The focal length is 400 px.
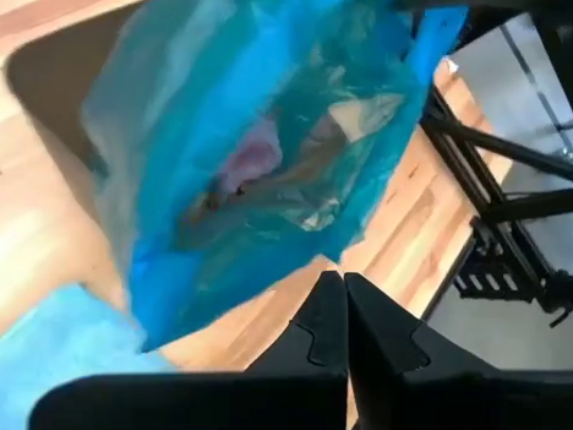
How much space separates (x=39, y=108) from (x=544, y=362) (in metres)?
2.551

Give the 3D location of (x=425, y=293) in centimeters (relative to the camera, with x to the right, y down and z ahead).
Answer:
(24.2, 13.7, 67.4)

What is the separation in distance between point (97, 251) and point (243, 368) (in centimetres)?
22.7

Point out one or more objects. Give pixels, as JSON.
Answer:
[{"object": "bag", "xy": [271, 156]}]

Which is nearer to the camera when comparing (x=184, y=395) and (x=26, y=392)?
(x=184, y=395)

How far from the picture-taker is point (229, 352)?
50.4 centimetres

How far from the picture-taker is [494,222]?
0.756m

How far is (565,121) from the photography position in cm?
255.5

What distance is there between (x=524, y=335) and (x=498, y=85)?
1.420 meters

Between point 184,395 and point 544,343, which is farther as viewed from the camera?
point 544,343

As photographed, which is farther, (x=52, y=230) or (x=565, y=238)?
(x=565, y=238)

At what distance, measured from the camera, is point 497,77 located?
225.6 centimetres

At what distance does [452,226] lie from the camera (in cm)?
72.7

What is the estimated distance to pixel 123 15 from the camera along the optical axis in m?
0.264

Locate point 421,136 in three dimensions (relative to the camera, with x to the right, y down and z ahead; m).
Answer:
(0.252, -0.145, 0.724)

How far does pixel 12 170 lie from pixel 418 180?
1.933ft

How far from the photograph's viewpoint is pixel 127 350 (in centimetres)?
44.6

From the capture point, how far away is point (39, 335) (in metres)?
0.410
